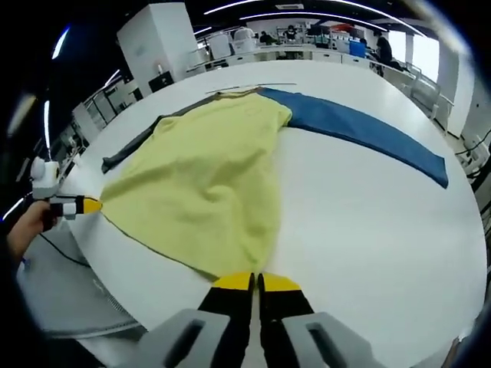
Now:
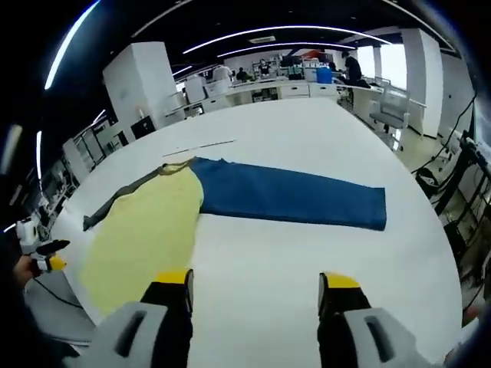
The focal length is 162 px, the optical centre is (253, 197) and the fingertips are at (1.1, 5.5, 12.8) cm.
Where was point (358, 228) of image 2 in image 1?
[429, 177]
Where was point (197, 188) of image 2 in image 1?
[278, 106]
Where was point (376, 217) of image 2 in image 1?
[441, 176]
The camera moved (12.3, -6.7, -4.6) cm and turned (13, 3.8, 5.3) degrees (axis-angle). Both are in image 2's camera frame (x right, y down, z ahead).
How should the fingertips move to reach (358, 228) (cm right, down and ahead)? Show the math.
Match in image 1: (429, 177)
Lens distortion: too large to triangulate
Depth ~ 18.3 cm
Right of the camera ~ 14.2 cm
Down from the camera ~ 4.2 cm
From the fingertips = (right, down, depth) - fingertips = (14.2, 4.2, 18.3) - (1.1, 5.5, 12.8) = (13.1, -1.3, 5.5) cm
Would closing now pinch that exact spot? no
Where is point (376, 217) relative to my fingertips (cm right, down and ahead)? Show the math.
Match in image 1: (441, 176)
Lens distortion: too large to triangulate
Depth ~ 18.3 cm
Right of the camera ~ 17.8 cm
Down from the camera ~ 3.0 cm
From the fingertips = (right, down, depth) - fingertips = (17.8, 3.0, 18.3) - (1.1, 5.5, 12.8) = (16.7, -2.5, 5.5) cm
Would closing now pinch that exact spot? no
